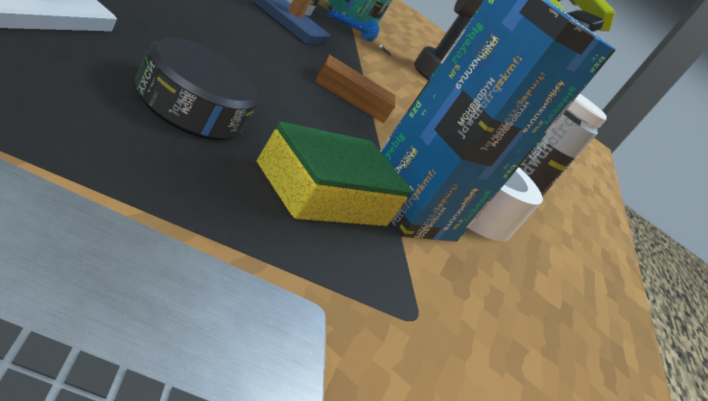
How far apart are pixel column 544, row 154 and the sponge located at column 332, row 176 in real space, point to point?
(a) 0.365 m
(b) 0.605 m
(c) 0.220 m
(a)
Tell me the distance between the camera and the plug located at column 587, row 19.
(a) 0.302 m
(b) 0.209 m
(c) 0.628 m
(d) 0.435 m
(c)
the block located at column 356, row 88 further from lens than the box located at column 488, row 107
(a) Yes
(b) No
(a)
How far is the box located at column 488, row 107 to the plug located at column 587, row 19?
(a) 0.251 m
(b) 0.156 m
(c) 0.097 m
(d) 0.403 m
(a)
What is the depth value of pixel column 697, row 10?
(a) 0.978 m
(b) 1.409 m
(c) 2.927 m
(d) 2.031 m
(d)
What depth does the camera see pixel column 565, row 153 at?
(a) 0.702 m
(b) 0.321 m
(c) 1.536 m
(a)
